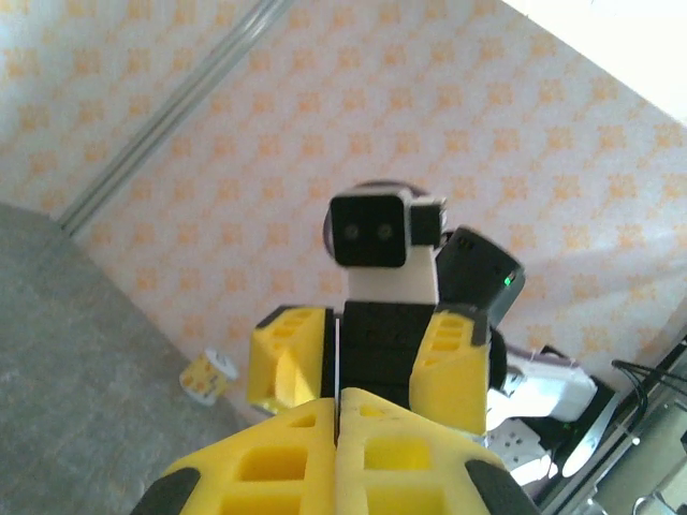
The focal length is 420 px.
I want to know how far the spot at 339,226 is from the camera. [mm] 228 millimeters
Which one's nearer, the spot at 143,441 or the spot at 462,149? the spot at 143,441
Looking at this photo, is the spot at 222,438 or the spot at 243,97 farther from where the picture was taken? the spot at 243,97
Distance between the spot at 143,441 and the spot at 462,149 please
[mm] 710 millimeters
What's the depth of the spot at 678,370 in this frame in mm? 689 millimeters
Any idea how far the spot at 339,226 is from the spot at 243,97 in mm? 753 millimeters
